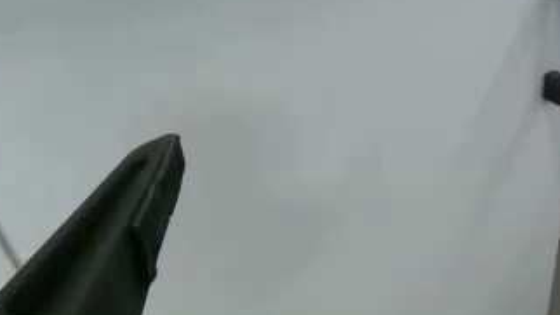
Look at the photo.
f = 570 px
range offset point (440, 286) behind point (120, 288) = 336 millimeters
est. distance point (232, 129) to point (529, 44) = 205 millimeters
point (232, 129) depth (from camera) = 307 millimeters
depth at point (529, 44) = 362 millimeters
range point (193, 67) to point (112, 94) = 39 millimeters
